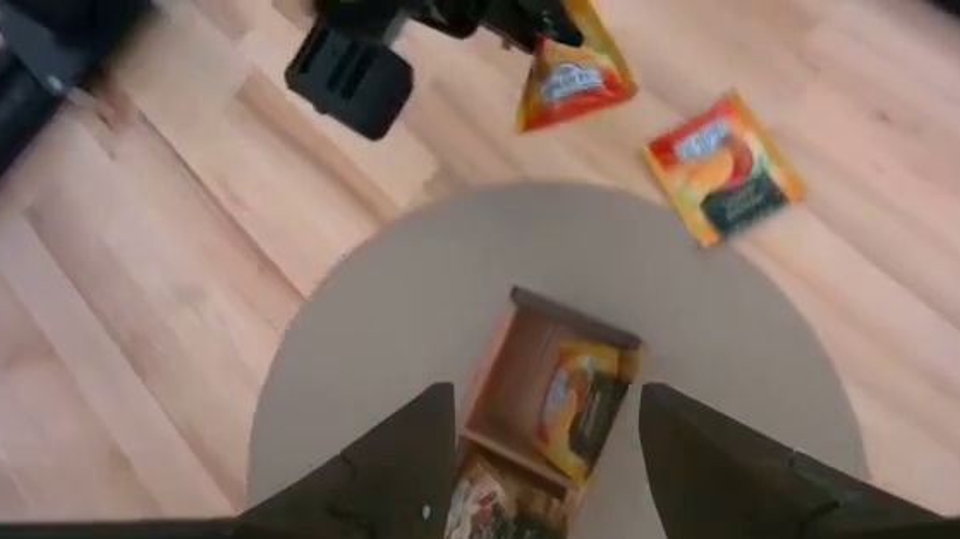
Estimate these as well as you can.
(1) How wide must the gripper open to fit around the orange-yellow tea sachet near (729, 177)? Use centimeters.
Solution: To grasp the orange-yellow tea sachet near (729, 177), the gripper must open about 6.4 centimetres.
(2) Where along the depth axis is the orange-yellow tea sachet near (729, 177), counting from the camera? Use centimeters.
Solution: The orange-yellow tea sachet near (729, 177) lies at roughly 32.4 centimetres from the camera.
